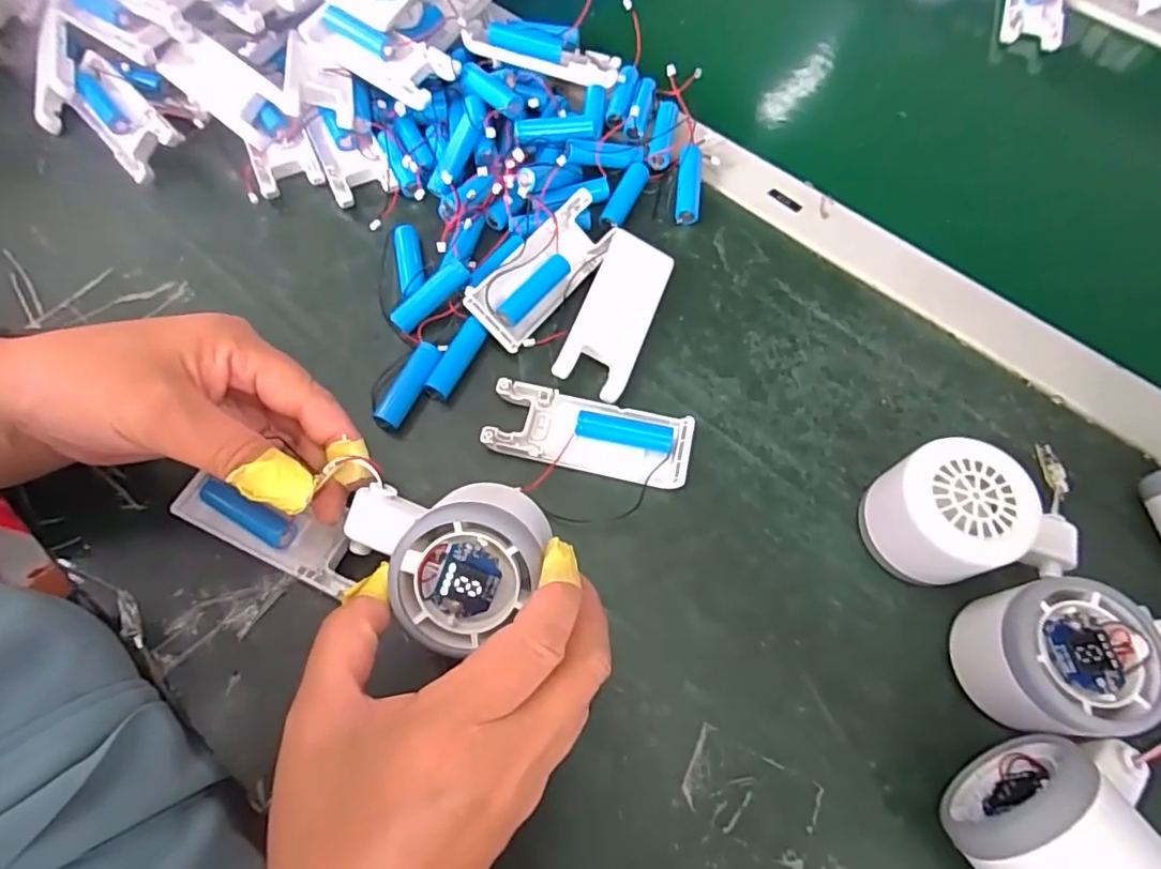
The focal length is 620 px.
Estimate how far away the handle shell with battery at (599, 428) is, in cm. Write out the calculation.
Endpoints: (481, 428), (687, 471)
Real span ~ 11.0 cm
Span in pixels = sqrt((687 - 481)**2 + (471 - 428)**2) = 210 px
Distance = focal length * real span / span in pixels = 620 * 11.0 / 210 = 32.5 cm
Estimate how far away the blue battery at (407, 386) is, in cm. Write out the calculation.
Endpoints: (432, 344), (382, 427)
Real span ~ 5.2 cm
Span in pixels = sqrt((432 - 382)**2 + (427 - 344)**2) = 97 px
Distance = focal length * real span / span in pixels = 620 * 5.2 / 97 = 33.2 cm
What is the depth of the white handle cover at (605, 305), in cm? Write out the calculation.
Endpoints: (665, 253), (600, 399)
Real span ~ 9.1 cm
Span in pixels = sqrt((665 - 600)**2 + (399 - 253)**2) = 160 px
Distance = focal length * real span / span in pixels = 620 * 9.1 / 160 = 35.3 cm
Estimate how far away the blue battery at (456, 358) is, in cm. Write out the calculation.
Endpoints: (480, 322), (433, 395)
Real span ~ 4.8 cm
Span in pixels = sqrt((480 - 433)**2 + (395 - 322)**2) = 87 px
Distance = focal length * real span / span in pixels = 620 * 4.8 / 87 = 34.2 cm
